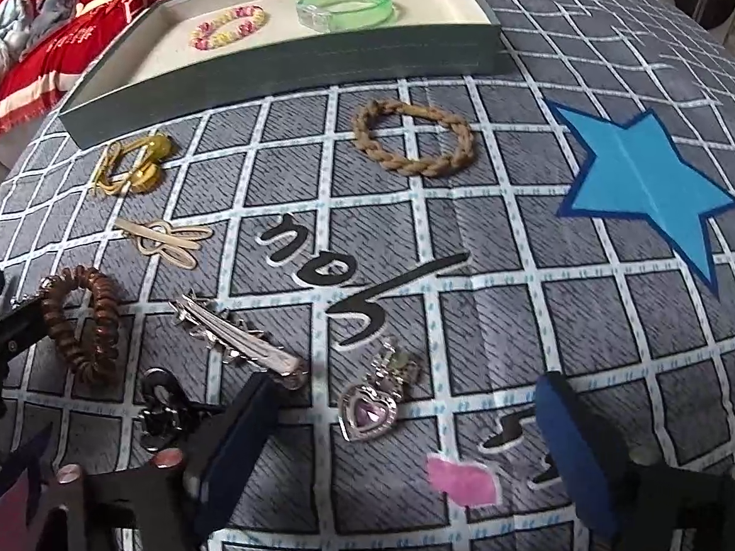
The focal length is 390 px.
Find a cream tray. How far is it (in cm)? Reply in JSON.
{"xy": [143, 90], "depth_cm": 17.1}
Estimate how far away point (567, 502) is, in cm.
9.8
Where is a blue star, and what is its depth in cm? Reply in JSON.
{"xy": [633, 175], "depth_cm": 16.8}
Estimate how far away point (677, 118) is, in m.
0.20
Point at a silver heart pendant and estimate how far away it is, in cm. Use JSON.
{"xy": [367, 414], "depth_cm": 11.5}
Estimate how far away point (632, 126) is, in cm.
19.0
